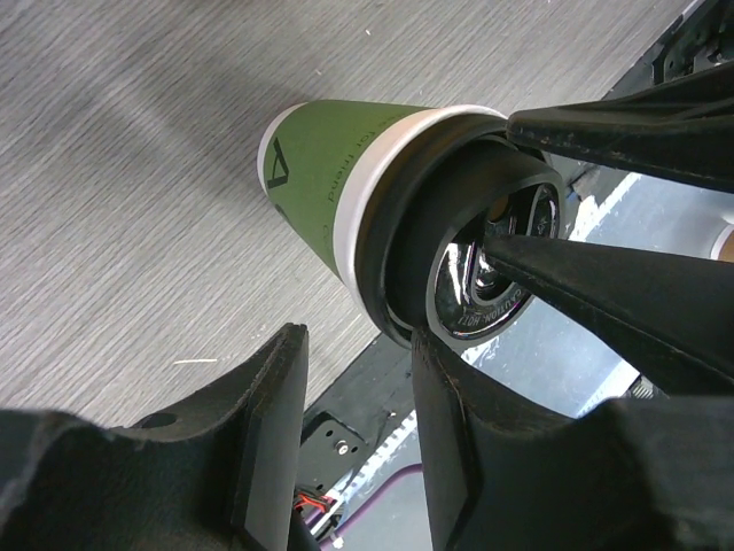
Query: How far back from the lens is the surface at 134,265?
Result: About 213 mm
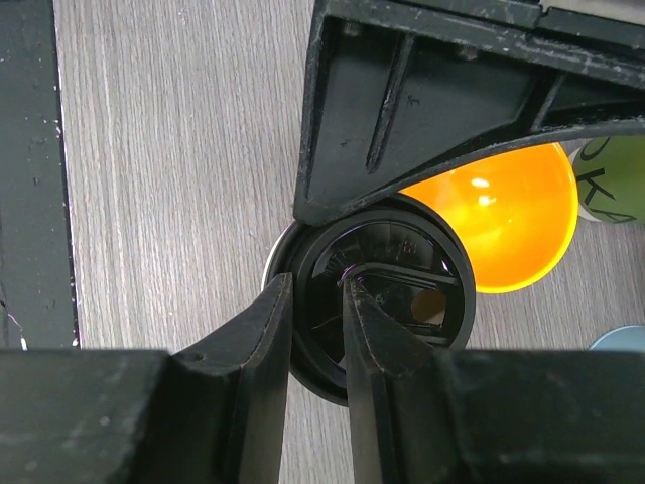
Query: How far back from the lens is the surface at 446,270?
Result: About 163 mm
